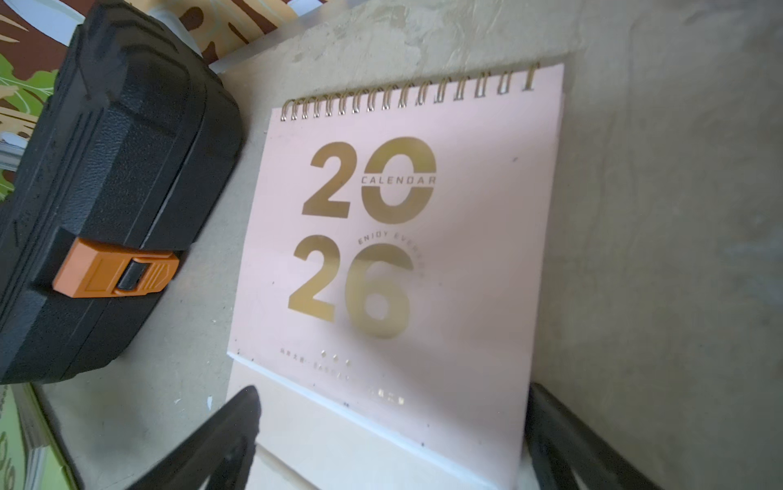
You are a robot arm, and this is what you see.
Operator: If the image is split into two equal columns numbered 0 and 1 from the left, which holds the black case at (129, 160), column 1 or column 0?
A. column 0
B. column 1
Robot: A.
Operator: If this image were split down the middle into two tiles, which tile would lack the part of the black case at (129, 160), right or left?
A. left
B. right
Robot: B.
